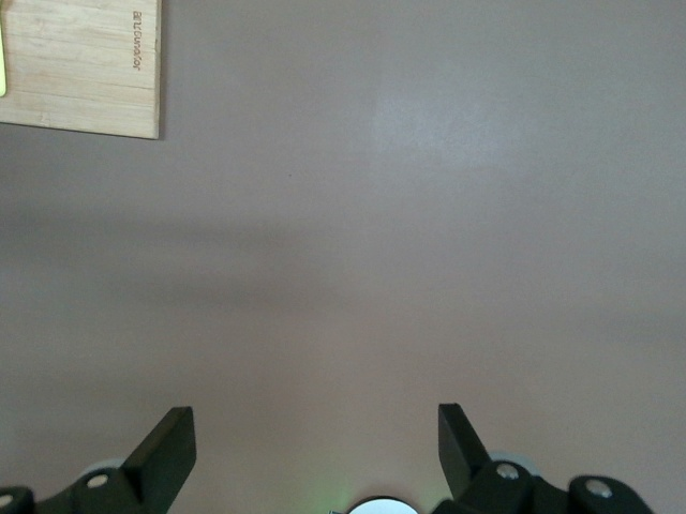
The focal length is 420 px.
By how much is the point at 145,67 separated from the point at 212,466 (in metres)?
0.616

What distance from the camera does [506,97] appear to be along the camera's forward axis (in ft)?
1.886

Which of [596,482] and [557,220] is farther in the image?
[557,220]

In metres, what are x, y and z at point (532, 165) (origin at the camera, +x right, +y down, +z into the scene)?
(0.269, -0.135, 0.595)

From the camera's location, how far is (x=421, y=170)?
1.947ft

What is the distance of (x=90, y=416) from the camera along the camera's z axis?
0.660 metres

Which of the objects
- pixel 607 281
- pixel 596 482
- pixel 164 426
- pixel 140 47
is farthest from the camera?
pixel 607 281

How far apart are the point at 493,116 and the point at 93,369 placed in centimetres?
71.3

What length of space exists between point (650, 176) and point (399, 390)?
49.4cm

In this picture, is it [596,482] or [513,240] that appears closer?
[596,482]

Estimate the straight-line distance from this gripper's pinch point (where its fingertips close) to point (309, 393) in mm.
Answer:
523

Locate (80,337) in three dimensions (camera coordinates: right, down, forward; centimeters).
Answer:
(-40.8, 12.2, 63.3)

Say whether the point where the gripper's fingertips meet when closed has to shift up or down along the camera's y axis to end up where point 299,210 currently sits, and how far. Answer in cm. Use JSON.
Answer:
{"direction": "up", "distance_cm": 13.0}

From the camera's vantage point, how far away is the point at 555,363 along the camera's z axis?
660mm

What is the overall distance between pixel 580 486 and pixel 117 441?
0.756 m

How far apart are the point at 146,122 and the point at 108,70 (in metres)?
0.079

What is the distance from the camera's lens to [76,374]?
64.5 cm

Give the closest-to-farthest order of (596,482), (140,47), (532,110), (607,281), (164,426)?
(596,482)
(164,426)
(140,47)
(532,110)
(607,281)

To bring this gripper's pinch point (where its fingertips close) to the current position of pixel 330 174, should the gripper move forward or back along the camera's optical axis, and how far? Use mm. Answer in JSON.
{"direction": "forward", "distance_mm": 428}

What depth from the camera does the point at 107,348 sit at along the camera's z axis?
2.092 ft

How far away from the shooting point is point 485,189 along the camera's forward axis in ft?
1.970

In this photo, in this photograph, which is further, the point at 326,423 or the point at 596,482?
the point at 326,423

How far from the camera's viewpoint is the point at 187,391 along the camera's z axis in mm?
655

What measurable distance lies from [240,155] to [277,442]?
1.506ft

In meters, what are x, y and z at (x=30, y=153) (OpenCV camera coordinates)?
(-0.441, -0.147, 0.575)

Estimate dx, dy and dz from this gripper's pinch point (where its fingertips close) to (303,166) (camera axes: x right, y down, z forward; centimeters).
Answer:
(-4.8, -19.1, 42.5)

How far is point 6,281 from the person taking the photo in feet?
2.007
